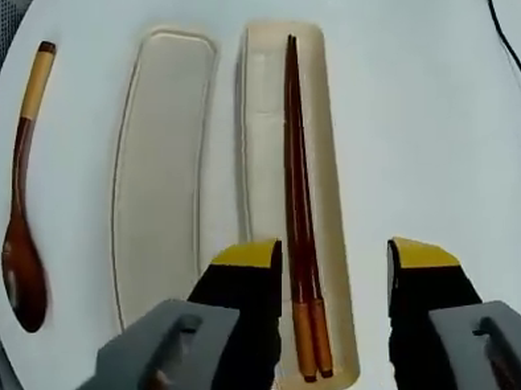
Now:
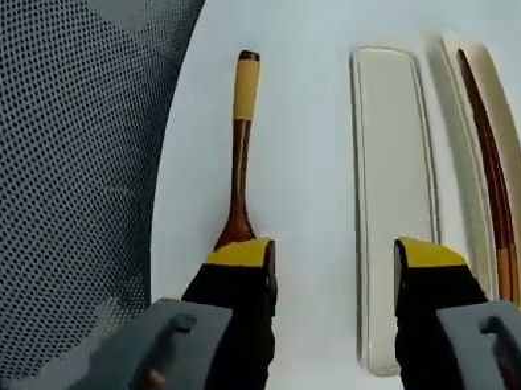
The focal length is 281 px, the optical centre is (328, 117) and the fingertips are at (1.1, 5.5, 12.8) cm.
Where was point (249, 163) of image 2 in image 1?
[29, 169]
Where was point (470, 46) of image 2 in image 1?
[303, 32]
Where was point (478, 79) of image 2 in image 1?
[302, 74]
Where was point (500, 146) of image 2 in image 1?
[312, 165]
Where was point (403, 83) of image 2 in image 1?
[193, 76]
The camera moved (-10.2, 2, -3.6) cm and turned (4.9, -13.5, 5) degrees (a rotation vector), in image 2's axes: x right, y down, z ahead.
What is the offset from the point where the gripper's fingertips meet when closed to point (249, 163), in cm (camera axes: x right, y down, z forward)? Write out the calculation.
In image 1: (29, 169)
Lens distortion: too large to triangulate
Depth ≈ 16.5 cm
Right of the camera ≈ -4.8 cm
Down from the camera ≈ 2.8 cm
Offset = (right, down, depth) - fingertips = (-4.8, 2.8, 16.5) - (1.1, 5.5, 12.8) = (-5.9, -2.7, 3.7) cm
Between the fingers? no
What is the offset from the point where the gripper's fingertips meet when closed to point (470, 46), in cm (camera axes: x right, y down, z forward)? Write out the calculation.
In image 1: (303, 32)
Lens distortion: too large to triangulate
Depth ≈ 22.4 cm
Right of the camera ≈ 12.7 cm
Down from the camera ≈ -6.4 cm
Offset = (right, down, depth) - fingertips = (12.7, -6.4, 22.4) - (1.1, 5.5, 12.8) = (11.6, -11.9, 9.6) cm
Between the fingers? no
